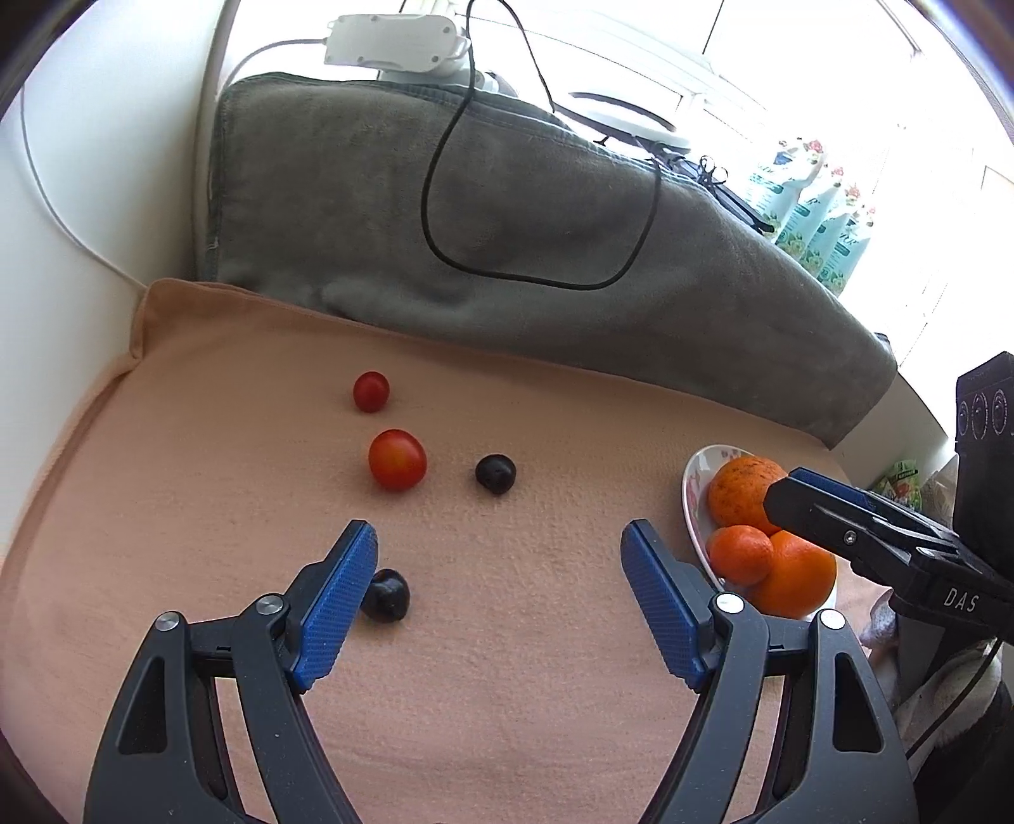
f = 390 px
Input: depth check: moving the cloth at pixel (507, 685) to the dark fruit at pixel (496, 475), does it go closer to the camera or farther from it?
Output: farther
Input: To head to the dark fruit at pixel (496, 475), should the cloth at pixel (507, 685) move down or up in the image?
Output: up
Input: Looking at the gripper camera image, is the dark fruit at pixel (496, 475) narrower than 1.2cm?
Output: no
